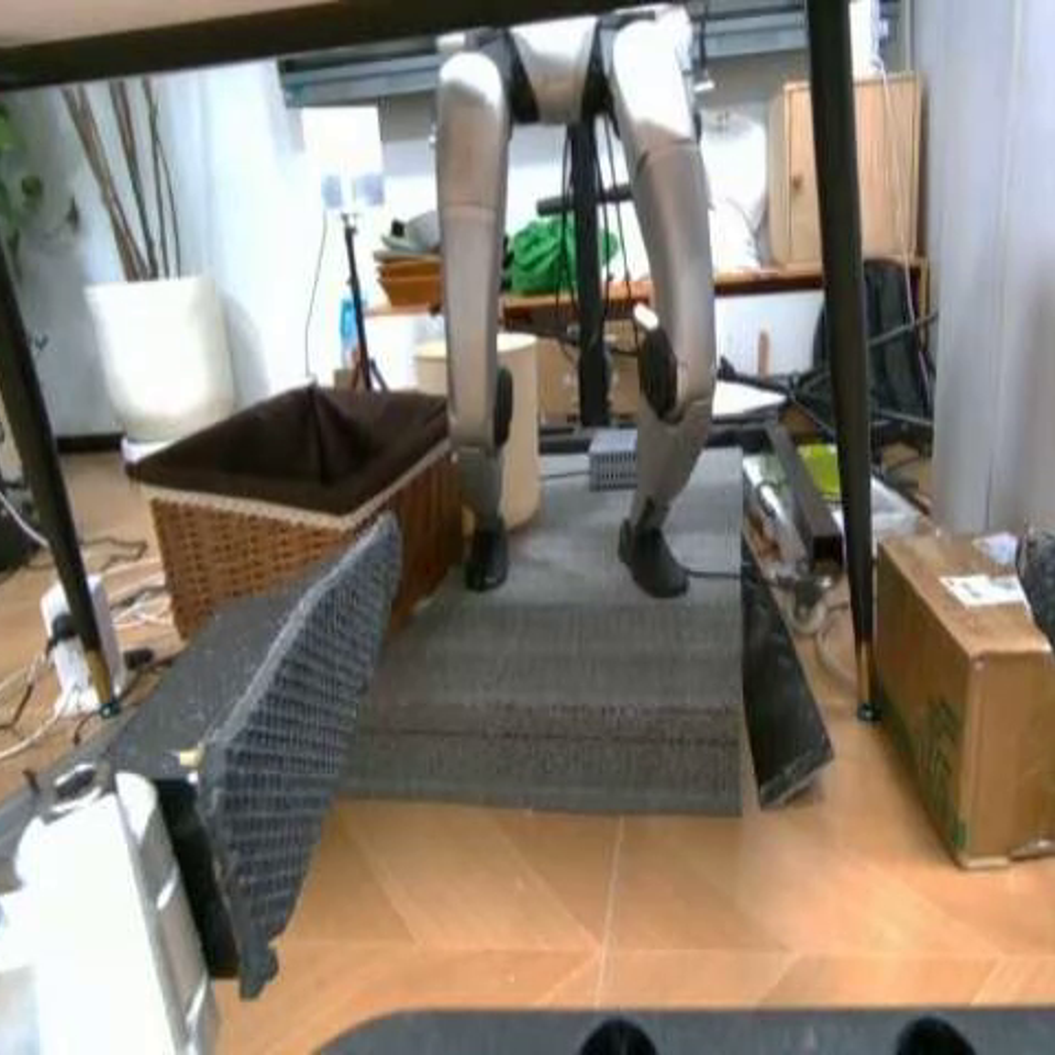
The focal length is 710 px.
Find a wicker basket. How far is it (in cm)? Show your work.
Pixel: (229, 548)
Opposite edges: (160, 550), (460, 518)
Size in the image = √((460 - 160)² + (550 - 518)²) = 302 px
Actual size ≈ 45.3 cm
Depth = focal length · actual size / size in the image = 710 · 45.3 / 302 = 106.5 cm
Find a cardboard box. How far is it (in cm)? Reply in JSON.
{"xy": [985, 724], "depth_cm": 74.3}
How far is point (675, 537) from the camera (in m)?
1.324
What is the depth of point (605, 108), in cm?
101.8
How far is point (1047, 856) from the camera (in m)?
0.785
